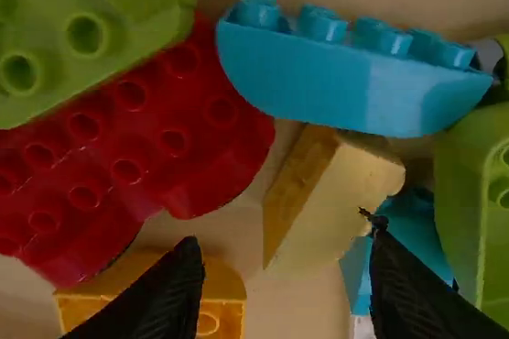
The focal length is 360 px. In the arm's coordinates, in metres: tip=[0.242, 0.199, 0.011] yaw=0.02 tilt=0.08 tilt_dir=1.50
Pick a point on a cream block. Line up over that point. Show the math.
Cream block: at (336, 197)
Spot straight below the gripper: (285, 237)
Gap right in the picture ≈ 0.013 m
Gap up in the picture ≈ 0.014 m
Picture right, in the arm's axes = (cos(yaw), sin(yaw)) = (cos(0.02), sin(0.02)) = (1.000, 0.020)
Picture up, in the arm's axes = (-sin(yaw), cos(yaw)) = (-0.020, 1.000)
Move = gap right × picture right + gap up × picture up = 0.013 × (1.000, 0.020) + 0.014 × (-0.020, 1.000) = (0.013, 0.014) m
Goal = tip + move = (0.242, 0.199) + (0.013, 0.014) = (0.255, 0.213) m
Length of the move = √(0.013² + 0.014²) = 0.019 m
Lined up already (within 0.02 m)? 0.019 < 0.02, so yes
